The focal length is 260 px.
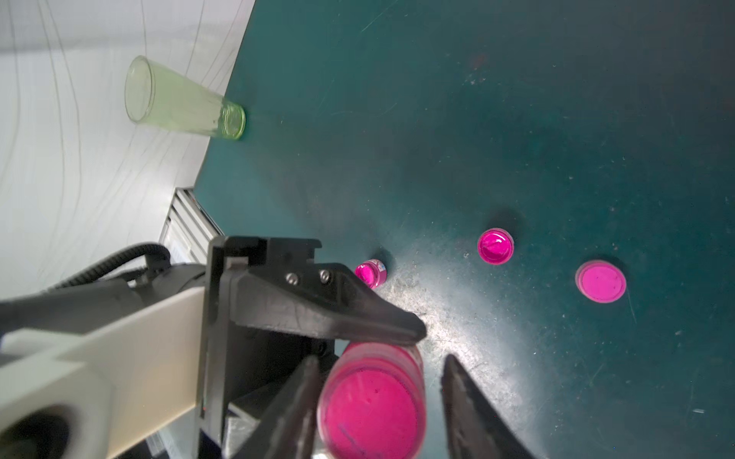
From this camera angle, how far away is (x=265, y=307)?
4.40 inches

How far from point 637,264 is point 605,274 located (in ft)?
0.092

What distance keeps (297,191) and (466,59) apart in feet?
0.933

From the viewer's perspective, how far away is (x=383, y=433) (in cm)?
7.4

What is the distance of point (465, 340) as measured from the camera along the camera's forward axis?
0.953 feet

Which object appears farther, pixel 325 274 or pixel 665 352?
pixel 665 352

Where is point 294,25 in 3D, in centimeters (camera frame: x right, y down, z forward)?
(-12.8, -29.7, 41.2)

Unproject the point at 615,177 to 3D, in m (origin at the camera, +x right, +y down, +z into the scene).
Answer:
(0.214, -0.039, 0.229)

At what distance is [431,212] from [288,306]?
0.229 meters

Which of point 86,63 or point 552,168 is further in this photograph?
point 86,63

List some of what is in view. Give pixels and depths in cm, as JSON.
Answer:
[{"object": "open pot", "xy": [494, 245], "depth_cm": 25.6}, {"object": "pink lid", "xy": [374, 406], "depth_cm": 7.6}, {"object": "small pot", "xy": [370, 272], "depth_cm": 31.7}, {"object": "cap", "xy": [600, 282], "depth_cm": 22.6}]

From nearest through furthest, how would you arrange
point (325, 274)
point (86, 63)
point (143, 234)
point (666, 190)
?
point (325, 274), point (666, 190), point (86, 63), point (143, 234)

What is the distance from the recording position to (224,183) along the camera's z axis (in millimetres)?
505

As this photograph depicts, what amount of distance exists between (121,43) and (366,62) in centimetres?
37.9

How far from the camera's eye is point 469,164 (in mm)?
287

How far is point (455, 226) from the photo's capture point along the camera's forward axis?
295 mm

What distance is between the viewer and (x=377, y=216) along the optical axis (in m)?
0.343

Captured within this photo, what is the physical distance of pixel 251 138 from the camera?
46.5 centimetres
